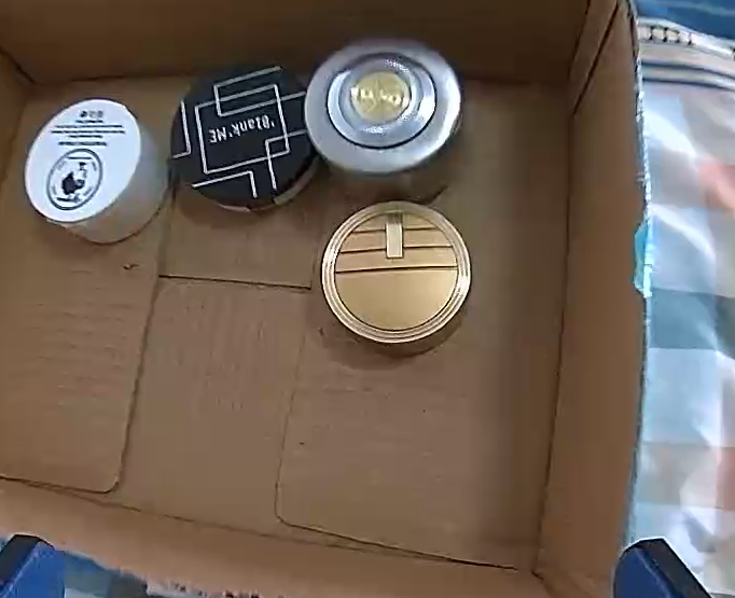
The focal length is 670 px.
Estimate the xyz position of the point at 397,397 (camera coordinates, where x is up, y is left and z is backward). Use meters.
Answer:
(-0.047, -0.014, -0.312)

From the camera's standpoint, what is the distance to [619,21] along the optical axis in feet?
0.749

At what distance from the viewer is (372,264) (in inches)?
11.99

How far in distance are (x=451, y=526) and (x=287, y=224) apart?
0.172m

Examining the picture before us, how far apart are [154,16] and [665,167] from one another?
28.1 cm

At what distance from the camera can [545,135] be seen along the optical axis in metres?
0.333

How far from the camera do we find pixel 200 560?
0.223 meters

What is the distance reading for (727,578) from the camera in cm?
27.1

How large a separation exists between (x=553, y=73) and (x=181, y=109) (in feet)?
0.646

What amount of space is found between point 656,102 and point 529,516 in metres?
0.228

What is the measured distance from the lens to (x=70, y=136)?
1.047 feet

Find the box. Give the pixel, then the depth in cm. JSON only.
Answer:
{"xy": [599, 266], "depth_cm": 24.8}

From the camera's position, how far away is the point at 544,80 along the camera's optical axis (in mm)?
334

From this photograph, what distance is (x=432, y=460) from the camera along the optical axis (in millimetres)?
302

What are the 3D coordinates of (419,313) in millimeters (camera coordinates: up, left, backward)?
(-6, -24, -298)
